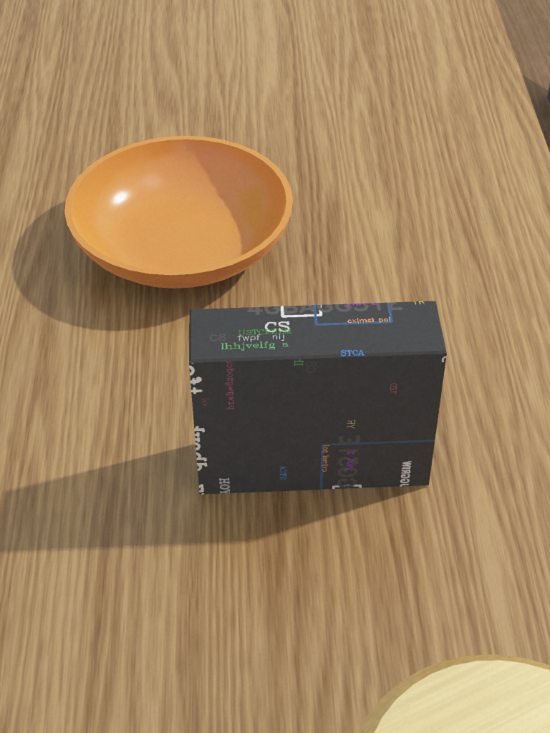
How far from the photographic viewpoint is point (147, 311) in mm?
537

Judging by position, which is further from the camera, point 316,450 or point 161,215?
point 161,215

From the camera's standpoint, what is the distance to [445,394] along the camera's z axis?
0.499m

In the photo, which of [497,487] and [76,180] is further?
[76,180]

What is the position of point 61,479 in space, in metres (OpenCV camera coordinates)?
(-0.085, 0.045, 0.468)

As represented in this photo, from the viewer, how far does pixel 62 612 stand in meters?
0.424

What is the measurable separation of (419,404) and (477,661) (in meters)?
0.156

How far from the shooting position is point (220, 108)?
0.654 m

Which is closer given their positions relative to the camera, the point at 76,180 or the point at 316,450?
the point at 316,450

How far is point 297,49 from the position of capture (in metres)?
0.699

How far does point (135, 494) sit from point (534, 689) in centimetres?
21.8

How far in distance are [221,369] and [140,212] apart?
0.628 feet

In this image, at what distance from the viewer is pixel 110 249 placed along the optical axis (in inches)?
21.98

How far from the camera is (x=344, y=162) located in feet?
2.026

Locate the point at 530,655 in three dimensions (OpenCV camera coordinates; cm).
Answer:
(8.9, 10.1, 41.1)

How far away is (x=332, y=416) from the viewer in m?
0.432

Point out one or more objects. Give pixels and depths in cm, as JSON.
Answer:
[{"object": "bowl", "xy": [179, 210], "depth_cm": 58.3}]

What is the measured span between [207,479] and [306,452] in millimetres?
41
